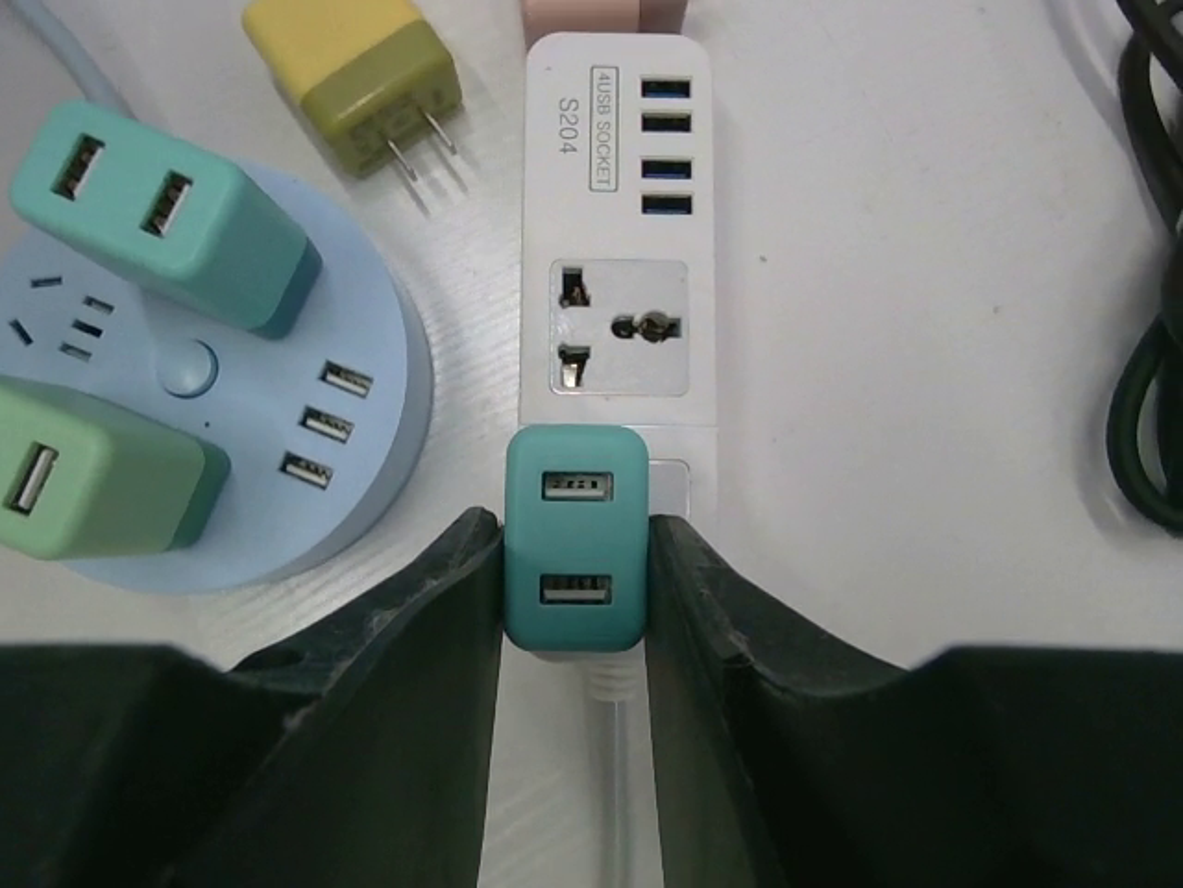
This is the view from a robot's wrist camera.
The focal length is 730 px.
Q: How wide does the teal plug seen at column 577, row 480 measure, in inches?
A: To fit around the teal plug seen at column 577, row 480, the fingers should spread 1.0 inches.
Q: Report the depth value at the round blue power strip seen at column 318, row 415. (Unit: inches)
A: The estimated depth of the round blue power strip seen at column 318, row 415 from the camera is 6.9 inches.
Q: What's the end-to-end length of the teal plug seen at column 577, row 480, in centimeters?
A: The maximum extent of the teal plug seen at column 577, row 480 is roughly 3.9 centimeters.
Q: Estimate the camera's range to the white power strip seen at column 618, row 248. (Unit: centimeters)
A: The distance between the lens and the white power strip seen at column 618, row 248 is 17.6 centimeters.
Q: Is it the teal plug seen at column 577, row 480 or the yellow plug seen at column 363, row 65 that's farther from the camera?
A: Of the pair the teal plug seen at column 577, row 480 and the yellow plug seen at column 363, row 65, the one farther out is the yellow plug.
